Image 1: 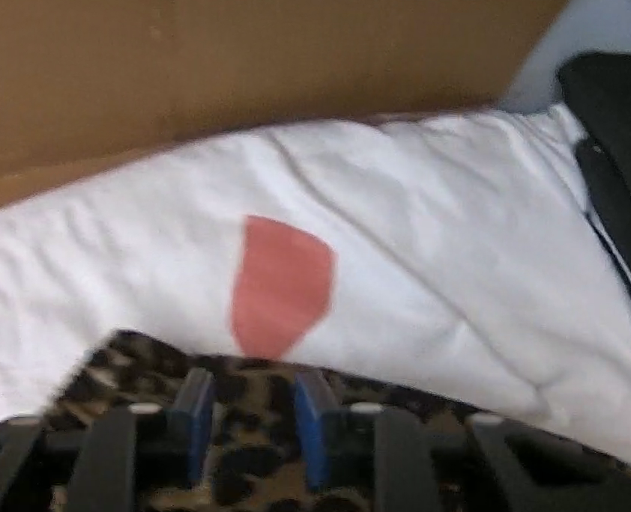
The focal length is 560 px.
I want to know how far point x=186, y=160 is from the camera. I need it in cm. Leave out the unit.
28.7
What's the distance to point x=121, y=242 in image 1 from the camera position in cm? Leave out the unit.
25.9
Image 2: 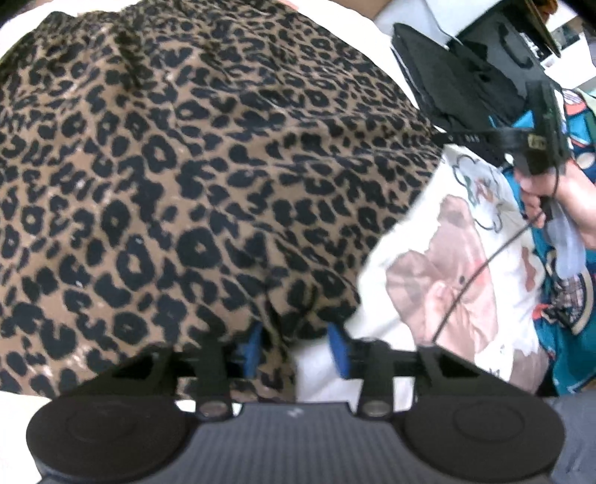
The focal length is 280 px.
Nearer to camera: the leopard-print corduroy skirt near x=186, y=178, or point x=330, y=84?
leopard-print corduroy skirt near x=186, y=178
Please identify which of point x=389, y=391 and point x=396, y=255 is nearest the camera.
point x=389, y=391
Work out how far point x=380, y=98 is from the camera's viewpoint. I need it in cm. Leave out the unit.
28.9
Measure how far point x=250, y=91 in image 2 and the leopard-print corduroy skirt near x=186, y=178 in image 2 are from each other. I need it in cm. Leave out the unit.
9.9
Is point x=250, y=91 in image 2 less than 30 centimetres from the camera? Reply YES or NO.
YES
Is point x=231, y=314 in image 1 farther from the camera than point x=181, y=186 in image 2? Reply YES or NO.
YES
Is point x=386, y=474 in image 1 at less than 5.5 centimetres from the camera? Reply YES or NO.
NO
